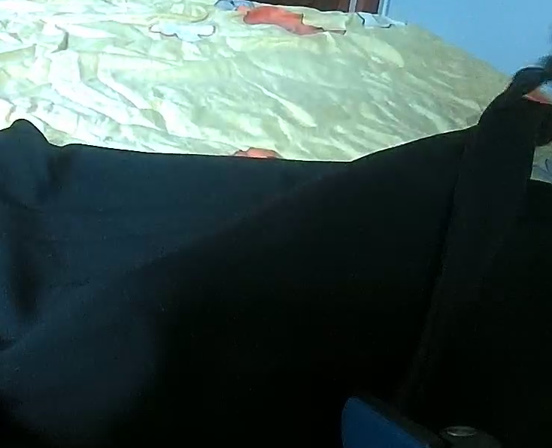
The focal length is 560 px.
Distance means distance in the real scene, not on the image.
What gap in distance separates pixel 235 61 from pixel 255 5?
0.282 m

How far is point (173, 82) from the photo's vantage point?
39.0 centimetres

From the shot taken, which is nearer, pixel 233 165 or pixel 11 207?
pixel 11 207

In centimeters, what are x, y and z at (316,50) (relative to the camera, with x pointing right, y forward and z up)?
(4.3, 52.7, 16.7)

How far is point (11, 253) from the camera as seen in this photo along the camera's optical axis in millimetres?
176

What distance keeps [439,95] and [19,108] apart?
1.170 ft

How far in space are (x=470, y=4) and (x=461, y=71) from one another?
0.807m

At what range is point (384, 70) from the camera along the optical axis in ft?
1.702

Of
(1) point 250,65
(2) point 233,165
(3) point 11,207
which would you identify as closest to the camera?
(3) point 11,207

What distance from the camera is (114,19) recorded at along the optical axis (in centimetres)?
53.0

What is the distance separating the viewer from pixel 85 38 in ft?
1.522

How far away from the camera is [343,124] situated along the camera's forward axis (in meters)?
0.376

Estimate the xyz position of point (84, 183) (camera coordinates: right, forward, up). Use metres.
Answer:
(-0.076, 0.217, 0.017)

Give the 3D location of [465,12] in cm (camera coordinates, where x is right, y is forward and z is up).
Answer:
(48.6, 127.6, 52.3)

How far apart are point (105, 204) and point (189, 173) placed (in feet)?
0.138

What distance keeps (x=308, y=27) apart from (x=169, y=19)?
0.163 metres

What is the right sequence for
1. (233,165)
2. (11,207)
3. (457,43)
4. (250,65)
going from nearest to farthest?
(11,207), (233,165), (250,65), (457,43)

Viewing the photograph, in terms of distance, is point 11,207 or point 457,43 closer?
point 11,207

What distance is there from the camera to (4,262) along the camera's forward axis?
172 millimetres

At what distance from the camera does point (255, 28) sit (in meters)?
0.571

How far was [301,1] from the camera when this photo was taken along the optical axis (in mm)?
2594

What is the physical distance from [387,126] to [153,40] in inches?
8.95
